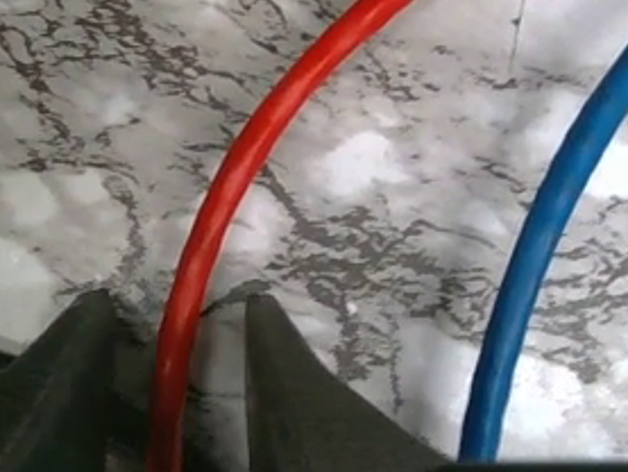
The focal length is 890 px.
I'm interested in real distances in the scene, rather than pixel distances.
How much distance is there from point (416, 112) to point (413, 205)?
0.017 metres

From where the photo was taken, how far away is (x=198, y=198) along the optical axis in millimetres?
156

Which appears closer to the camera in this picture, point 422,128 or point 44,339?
point 44,339

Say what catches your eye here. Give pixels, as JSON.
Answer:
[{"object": "red cable", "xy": [279, 123]}]

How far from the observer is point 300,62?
147mm

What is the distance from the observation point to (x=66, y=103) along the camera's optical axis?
15.5 centimetres

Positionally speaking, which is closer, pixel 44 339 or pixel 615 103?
pixel 44 339

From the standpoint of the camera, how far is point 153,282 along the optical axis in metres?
0.154

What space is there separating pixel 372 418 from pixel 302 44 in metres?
0.085

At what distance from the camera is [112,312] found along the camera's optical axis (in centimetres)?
13.7

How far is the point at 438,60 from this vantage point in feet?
0.531

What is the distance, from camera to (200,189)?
0.156 m

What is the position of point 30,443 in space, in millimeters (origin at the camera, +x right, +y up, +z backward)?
(-27, -20, -83)

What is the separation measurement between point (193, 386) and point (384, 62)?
6.7 centimetres

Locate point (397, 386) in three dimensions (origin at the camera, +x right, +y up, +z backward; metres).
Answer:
(0.014, -0.026, -0.156)

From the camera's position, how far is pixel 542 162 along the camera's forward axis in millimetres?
162

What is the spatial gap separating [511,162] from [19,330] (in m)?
0.091
